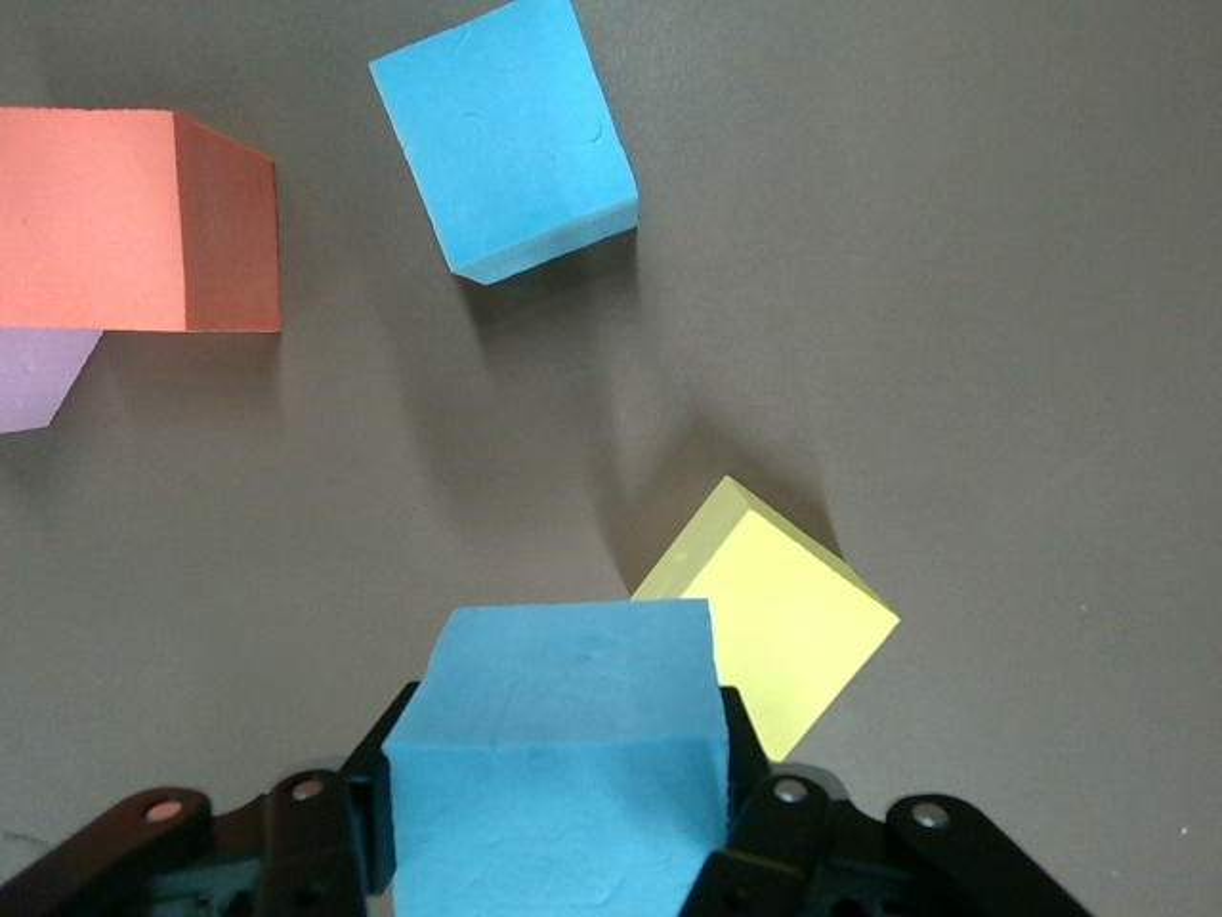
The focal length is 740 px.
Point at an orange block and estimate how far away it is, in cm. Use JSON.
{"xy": [138, 214], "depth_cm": 21.1}
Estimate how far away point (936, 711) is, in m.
0.300
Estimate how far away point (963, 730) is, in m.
0.302
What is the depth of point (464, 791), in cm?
12.2
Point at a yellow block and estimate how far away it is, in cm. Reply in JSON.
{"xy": [799, 621], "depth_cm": 23.2}
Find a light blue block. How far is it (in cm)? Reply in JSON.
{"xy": [493, 104], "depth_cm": 20.7}
